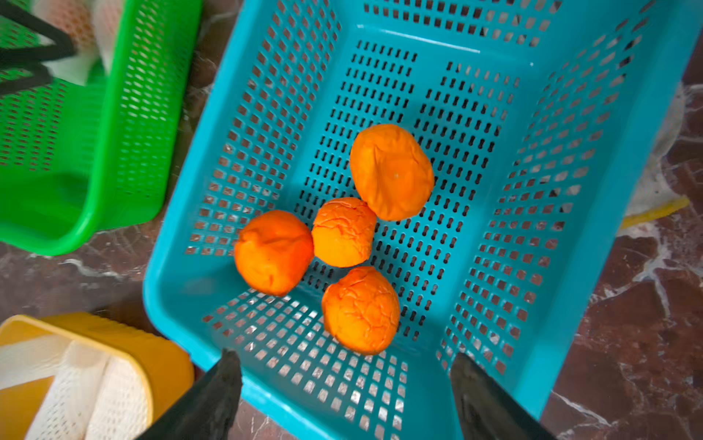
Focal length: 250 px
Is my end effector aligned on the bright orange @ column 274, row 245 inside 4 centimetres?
Nope.

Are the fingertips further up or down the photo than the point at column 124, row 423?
In the photo, the fingertips appear further up.

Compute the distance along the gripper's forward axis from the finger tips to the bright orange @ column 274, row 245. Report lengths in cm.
The remaining forward travel before the fingers are even with the bright orange @ column 274, row 245 is 11.4 centimetres.

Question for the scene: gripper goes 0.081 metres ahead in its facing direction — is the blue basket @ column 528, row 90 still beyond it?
Yep.

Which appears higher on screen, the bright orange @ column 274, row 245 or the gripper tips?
The bright orange @ column 274, row 245 is higher in the picture.

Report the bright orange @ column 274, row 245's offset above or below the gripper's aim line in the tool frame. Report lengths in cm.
The TCP, moving up or down in the gripper's own frame to center on the bright orange @ column 274, row 245, needs to go 2.1 centimetres down.

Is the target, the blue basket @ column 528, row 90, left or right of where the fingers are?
Relative to my fingers, the blue basket @ column 528, row 90 is on my right.

